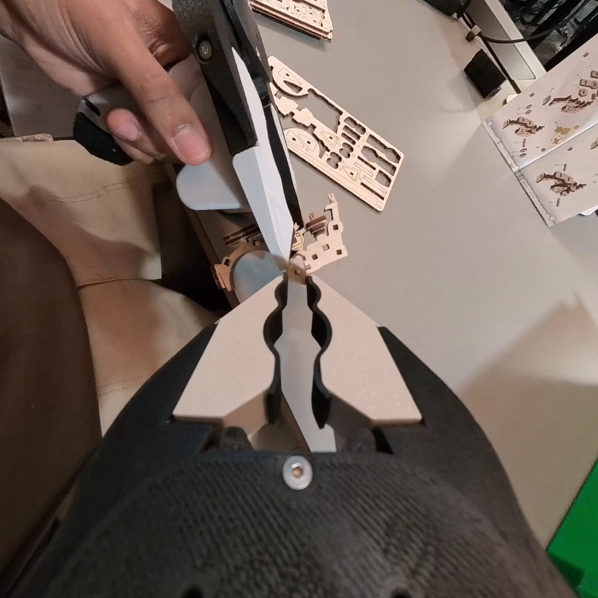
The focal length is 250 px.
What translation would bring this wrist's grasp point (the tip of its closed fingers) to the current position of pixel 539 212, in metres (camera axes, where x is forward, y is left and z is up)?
(0.191, -0.329, 0.104)

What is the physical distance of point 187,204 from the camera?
144 millimetres

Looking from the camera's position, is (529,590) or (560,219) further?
(560,219)

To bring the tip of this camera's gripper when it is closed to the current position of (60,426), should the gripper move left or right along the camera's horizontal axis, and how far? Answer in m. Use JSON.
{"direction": "left", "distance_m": 0.131}

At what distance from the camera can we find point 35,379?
0.443ft

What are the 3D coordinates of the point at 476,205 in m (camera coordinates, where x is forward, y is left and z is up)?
(0.300, -0.212, 0.112)

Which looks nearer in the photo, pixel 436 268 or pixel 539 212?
pixel 436 268

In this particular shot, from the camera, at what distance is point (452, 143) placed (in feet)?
1.044

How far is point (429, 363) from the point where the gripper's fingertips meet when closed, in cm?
14.4

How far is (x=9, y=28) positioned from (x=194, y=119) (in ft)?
0.361

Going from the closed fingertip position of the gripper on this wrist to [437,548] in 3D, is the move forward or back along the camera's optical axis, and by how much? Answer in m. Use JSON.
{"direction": "back", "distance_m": 0.112}

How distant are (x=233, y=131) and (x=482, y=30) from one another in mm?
633

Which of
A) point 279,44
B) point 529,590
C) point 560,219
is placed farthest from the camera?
point 560,219

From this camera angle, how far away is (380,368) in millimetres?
77

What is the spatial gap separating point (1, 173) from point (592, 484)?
58.9 centimetres

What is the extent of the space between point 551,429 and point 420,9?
23.46 inches

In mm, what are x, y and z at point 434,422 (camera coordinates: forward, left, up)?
(63, -34, -31)

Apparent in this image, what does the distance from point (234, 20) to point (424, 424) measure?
0.174 meters

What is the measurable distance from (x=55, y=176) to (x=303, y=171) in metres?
0.225

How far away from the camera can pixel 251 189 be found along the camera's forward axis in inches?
4.95

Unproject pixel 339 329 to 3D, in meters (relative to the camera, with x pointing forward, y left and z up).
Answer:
(0.093, -0.015, -0.011)

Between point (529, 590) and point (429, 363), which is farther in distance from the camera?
point (429, 363)

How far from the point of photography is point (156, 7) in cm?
12.6

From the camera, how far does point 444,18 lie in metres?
0.410

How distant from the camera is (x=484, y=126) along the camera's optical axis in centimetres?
35.7

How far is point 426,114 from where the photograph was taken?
31.7 cm

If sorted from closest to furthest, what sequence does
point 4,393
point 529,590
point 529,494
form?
point 529,590, point 4,393, point 529,494
